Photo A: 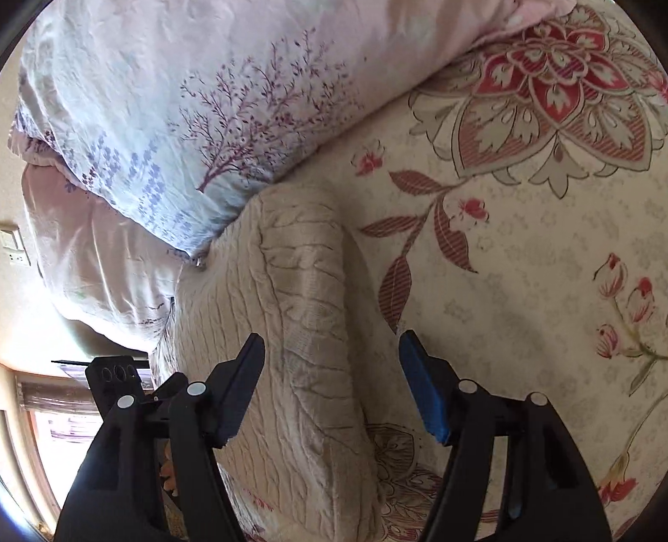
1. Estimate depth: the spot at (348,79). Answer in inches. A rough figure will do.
Approx. 4 inches
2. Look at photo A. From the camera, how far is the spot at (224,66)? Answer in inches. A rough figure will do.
Approx. 4 inches
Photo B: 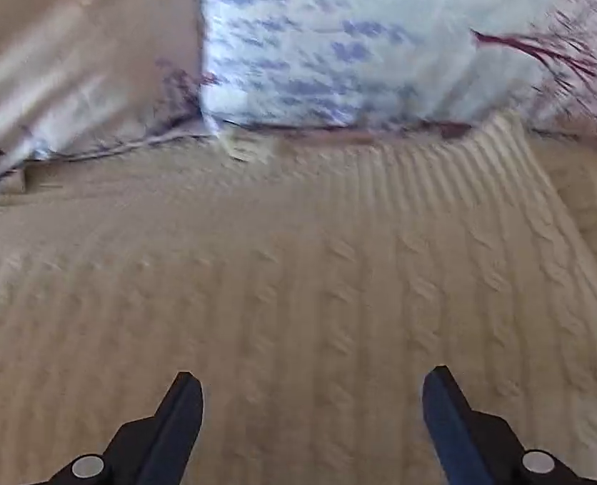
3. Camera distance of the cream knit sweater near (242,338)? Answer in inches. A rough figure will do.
Approx. 6 inches
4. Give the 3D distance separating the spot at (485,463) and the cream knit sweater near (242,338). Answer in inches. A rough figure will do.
Approx. 4 inches
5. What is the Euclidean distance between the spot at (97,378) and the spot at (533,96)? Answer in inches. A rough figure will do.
Approx. 9 inches
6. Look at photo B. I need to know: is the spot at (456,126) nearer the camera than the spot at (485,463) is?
No
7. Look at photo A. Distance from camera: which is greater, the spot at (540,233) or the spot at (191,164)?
The spot at (191,164)
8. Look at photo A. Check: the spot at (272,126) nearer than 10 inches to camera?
Yes
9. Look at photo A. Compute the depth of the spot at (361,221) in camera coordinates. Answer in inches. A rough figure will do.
Approx. 6 inches
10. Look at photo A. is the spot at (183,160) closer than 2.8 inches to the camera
No
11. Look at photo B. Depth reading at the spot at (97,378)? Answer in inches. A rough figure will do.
Approx. 6 inches
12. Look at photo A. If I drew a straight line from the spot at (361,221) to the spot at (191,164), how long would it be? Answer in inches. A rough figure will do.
Approx. 5 inches
